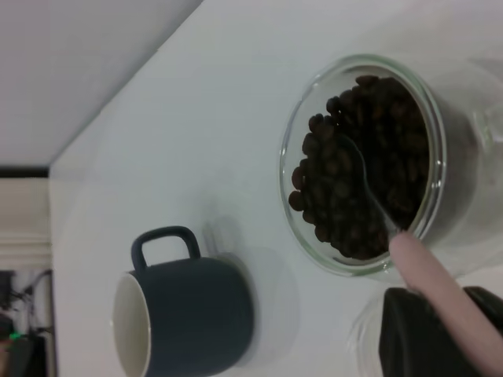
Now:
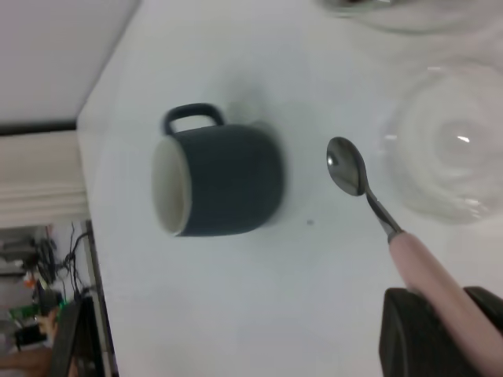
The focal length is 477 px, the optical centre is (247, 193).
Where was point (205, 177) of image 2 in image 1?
[167, 329]
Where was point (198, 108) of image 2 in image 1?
[172, 231]
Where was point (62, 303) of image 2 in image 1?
[14, 334]
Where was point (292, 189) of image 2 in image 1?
[258, 337]
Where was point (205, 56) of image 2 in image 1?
[185, 165]
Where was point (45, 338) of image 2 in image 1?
out of view
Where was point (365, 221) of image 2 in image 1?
out of view
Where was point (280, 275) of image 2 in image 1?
out of view
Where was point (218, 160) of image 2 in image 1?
[183, 309]
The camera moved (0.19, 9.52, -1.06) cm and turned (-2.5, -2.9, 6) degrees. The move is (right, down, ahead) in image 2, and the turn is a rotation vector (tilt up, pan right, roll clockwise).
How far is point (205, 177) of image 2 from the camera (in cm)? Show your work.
Same point in image 1: (167, 329)
Lens distortion: small
Without the rotation = (167, 329) rotated by (2.5, 2.9, -6) degrees = (206, 312)
Parallax in y = 312 − 177 = 135 px
Pixels from centre = 312 − 193 = 119 px
Depth = (focal length × move down − pixels from centre × move ahead) / parallax = (477 × 9.52 − 119 × (-1.06)) / 135 = (4541.04 − (-126.14)) / 135 = 4667.18 / 135 = 34.6 cm
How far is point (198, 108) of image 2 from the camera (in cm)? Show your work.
Same point in image 1: (172, 231)
Lens distortion: small
Without the rotation = (172, 231) rotated by (2.5, 2.9, -6) degrees = (200, 216)
Parallax in y = 216 − 108 = 108 px
Pixels from centre = 216 − 193 = 23 px
Depth = (focal length × move down − pixels from centre × move ahead) / parallax = (477 × 9.52 − 23 × (-1.06)) / 108 = (4541.04 − (-24.38)) / 108 = 4565.42 / 108 = 42.3 cm
